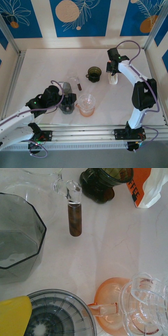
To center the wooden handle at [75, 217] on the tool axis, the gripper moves 0.037 metres left and 0.028 metres up.
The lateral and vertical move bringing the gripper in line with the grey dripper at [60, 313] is 0.050 metres left and 0.080 metres down.
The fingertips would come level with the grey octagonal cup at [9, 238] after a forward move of 0.142 metres.
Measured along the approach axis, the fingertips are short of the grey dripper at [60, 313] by 0.058 metres.
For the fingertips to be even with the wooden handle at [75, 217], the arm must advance 0.145 metres.
